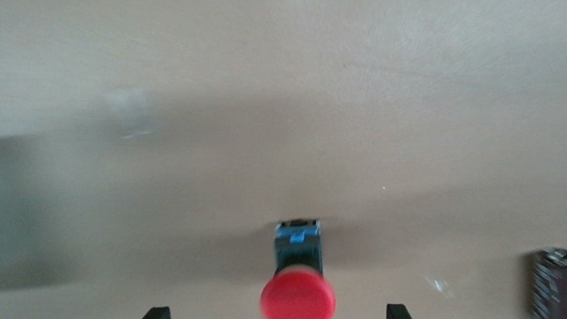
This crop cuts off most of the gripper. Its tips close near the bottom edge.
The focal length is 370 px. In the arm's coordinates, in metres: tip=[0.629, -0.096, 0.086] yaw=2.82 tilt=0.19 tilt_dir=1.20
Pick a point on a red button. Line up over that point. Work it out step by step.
Red button: at (298, 299)
Where the gripper would land: (283, 286)
Error right in the picture ≈ 0.007 m
Error up in the picture ≈ -0.006 m
Picture right, in the arm's axes = (cos(yaw), sin(yaw)) = (cos(2.82), sin(2.82)) = (-0.949, 0.316)
Picture up, in the arm's axes = (-sin(yaw), cos(yaw)) = (-0.316, -0.949)
Move = error right × picture right + error up × picture up = 0.007 × (-0.949, 0.316) + (-0.006) × (-0.316, -0.949) = (-0.005, 0.008) m
Goal = tip + move = (0.629, -0.096) + (-0.005, 0.008) = (0.624, -0.088) m
Distance to move = √((-0.005)² + 0.008²) = 0.009 m
Already lined up (within 0.02 m)? 0.009 < 0.02, so yes
